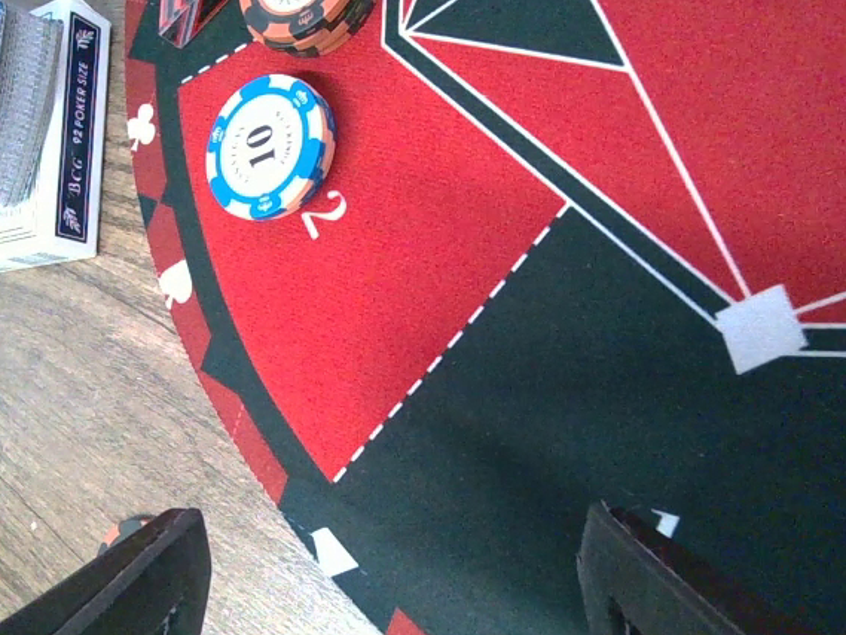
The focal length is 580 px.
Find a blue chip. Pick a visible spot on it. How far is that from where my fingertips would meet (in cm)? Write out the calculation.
Where the fingertips would meet: pixel (394, 542), depth ≈ 9.5 cm
Blue chip: pixel (271, 143), depth ≈ 15.5 cm
Ahead = object depth - fingertip depth = 15.5 - 9.5 = 6.0 cm
Right of the fingertips ≈ -3.2 cm
Down from the fingertips ≈ -8.5 cm
Total distance = sqrt(ahead^2 + right^2 + down^2) = sqrt(6.0^2 + (-3.2)^2 + (-8.5)^2) = 10.9 cm
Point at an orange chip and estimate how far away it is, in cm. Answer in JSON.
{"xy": [307, 6], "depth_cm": 14.9}
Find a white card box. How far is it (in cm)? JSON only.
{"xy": [48, 216], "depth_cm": 19.2}
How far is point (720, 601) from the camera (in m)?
0.063
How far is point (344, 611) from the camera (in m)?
0.146
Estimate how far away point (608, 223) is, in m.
0.122
